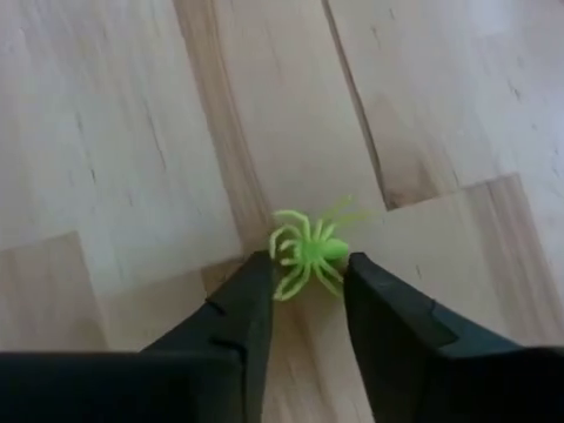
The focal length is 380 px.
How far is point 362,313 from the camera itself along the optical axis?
0.284 ft

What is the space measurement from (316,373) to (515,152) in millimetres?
87

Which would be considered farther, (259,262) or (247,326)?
(259,262)

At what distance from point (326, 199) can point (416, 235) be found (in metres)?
0.028

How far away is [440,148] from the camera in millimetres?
112

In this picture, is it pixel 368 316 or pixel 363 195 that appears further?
pixel 363 195

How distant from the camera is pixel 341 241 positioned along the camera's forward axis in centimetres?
10.8

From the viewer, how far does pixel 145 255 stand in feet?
0.341

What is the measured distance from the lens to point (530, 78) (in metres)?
0.116

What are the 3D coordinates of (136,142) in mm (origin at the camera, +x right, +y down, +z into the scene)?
(-40, -19, 105)

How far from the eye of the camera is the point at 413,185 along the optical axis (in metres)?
0.111

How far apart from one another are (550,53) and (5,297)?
0.173 m

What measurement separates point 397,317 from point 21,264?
0.316ft

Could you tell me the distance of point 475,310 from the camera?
0.110m

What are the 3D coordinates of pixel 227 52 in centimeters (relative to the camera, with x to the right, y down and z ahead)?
(-1.6, -4.6, 10.9)

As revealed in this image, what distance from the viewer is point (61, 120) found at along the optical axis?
0.342 feet

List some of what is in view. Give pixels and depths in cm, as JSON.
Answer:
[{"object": "yellow-green spider", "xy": [307, 252], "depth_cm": 10.6}]

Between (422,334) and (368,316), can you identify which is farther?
(368,316)
